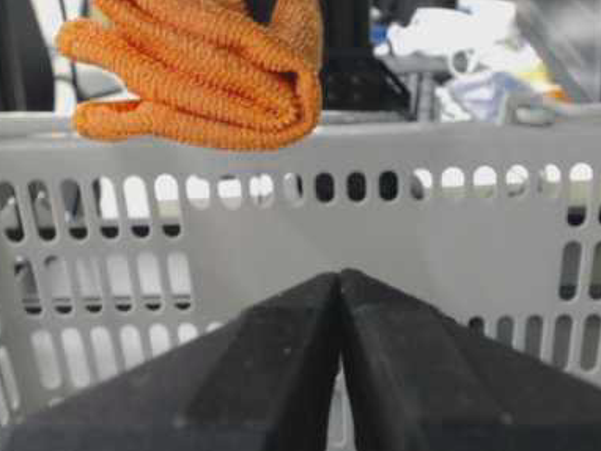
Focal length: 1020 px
the point at [236, 203] depth estimate ... 44 cm
range to the point at [142, 176] ... 43 cm
extra depth of the point at [513, 324] over the point at [293, 93] ... 22 cm
the point at [346, 198] range from camera ... 42 cm
